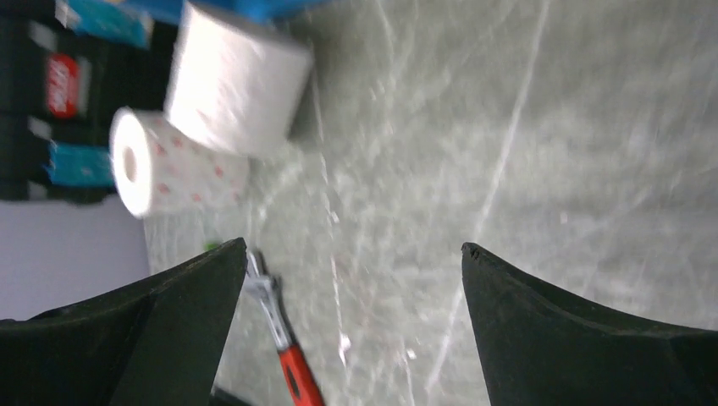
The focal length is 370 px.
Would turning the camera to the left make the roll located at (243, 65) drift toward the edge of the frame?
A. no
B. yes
A
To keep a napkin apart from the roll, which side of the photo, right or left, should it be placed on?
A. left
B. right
B
